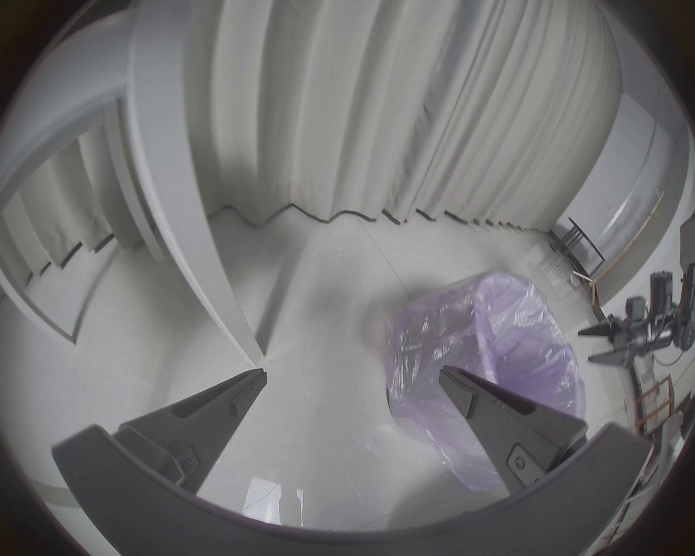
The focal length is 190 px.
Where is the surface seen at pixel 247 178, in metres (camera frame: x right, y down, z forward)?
(-0.240, -0.239, 0.380)

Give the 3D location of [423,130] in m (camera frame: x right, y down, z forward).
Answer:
(0.214, -0.419, 0.420)

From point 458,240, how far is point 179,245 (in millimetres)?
898

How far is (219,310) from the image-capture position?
0.453ft

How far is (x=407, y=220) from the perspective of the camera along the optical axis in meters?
0.67

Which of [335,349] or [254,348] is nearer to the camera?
[254,348]

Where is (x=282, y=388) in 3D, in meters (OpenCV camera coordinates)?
(-0.108, 0.182, 0.275)

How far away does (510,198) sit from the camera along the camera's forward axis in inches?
32.95

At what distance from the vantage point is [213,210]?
0.46 metres

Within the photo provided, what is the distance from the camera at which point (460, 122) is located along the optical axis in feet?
1.52

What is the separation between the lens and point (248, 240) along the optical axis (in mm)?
454

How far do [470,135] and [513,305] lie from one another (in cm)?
63.8

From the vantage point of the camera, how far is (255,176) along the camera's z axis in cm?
37.1

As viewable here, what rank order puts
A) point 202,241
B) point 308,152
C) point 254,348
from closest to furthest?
1. point 202,241
2. point 254,348
3. point 308,152

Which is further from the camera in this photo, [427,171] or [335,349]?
[427,171]

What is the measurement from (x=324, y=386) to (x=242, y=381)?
0.26m

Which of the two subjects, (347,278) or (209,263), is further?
(347,278)

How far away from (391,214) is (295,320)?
0.50 meters

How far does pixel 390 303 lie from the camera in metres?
0.44

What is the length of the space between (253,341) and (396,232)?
22.52 inches

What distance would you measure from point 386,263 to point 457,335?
0.39 meters

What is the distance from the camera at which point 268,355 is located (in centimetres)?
30.3

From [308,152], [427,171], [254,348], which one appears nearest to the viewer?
[254,348]
